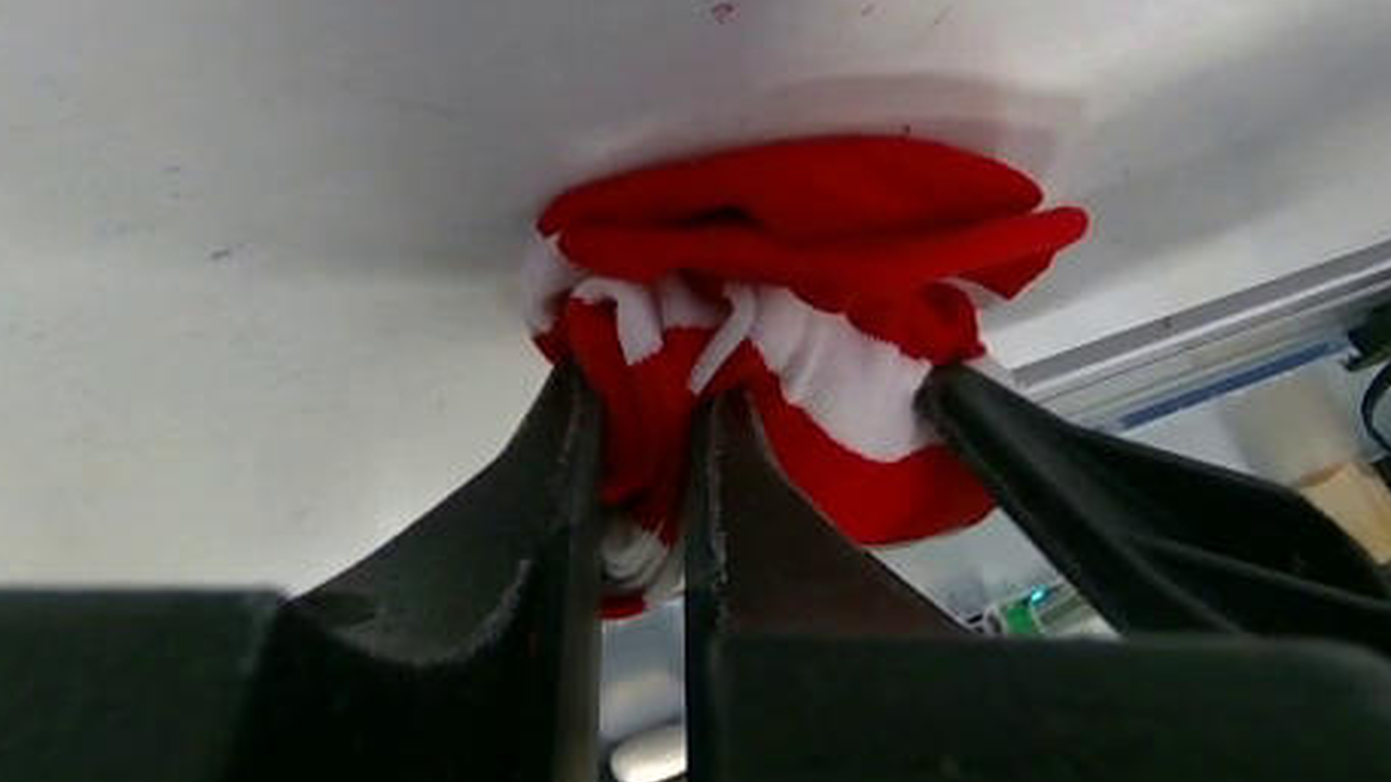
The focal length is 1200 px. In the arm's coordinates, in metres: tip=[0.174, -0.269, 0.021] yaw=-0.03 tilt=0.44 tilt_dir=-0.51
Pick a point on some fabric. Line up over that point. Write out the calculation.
Fabric: at (808, 275)
Spot straight below the gripper: (614, 274)
Error right in the picture ≈ 0.020 m
Error up in the picture ≈ 0.011 m
Picture right, in the arm's axes = (cos(yaw), sin(yaw)) = (cos(-0.03), sin(-0.03)) = (1.000, -0.030)
Picture up, in the arm's axes = (-sin(yaw), cos(yaw)) = (0.030, 1.000)
Move = error right × picture right + error up × picture up = 0.020 × (1.000, -0.030) + 0.011 × (0.030, 1.000) = (0.020, 0.010) m
Goal = tip + move = (0.174, -0.269) + (0.020, 0.010) = (0.194, -0.259) m
Distance to move = √(0.020² + 0.010²) = 0.022 m
Lined up before the move (within 0.02 m)? 0.022 ≥ 0.02, so no
